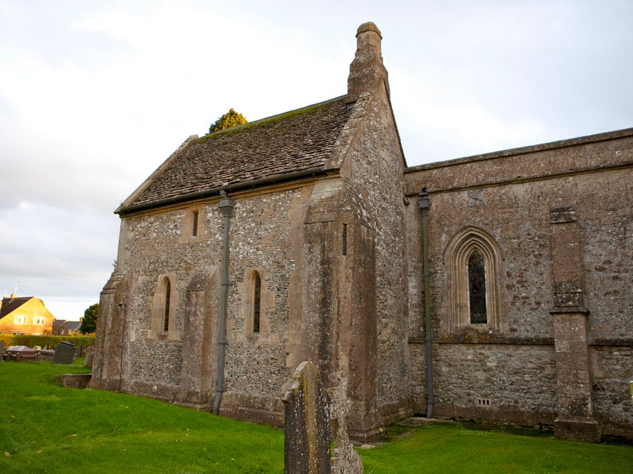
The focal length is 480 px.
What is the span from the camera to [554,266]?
1365cm

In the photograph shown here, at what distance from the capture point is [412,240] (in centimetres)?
1658

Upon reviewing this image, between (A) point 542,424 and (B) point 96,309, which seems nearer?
(A) point 542,424

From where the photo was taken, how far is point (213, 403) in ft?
46.1

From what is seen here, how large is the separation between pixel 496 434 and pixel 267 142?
11946 millimetres

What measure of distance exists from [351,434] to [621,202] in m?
9.98

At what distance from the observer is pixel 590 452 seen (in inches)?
423

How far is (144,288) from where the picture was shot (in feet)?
56.2

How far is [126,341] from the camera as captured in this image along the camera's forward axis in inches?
674

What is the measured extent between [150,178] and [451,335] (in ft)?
43.5

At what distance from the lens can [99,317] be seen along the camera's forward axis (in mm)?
17556

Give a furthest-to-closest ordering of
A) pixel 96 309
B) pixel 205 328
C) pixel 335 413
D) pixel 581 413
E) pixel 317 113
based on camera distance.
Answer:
pixel 96 309 > pixel 317 113 > pixel 205 328 > pixel 581 413 > pixel 335 413

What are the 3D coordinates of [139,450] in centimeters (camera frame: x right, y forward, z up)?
(-341, 921, -410)

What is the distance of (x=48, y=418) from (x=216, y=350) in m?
5.04

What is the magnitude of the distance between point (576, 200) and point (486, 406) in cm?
675

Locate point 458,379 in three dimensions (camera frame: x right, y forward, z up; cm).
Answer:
(446, 1501, -448)

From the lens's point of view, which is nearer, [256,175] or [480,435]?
[480,435]

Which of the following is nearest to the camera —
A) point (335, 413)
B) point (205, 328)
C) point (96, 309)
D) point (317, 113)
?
point (335, 413)

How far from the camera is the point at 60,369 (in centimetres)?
2102

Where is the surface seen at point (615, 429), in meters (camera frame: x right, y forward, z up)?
(7.97, 12.80, -5.14)

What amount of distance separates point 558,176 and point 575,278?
10.7 feet

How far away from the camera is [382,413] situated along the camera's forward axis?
535 inches
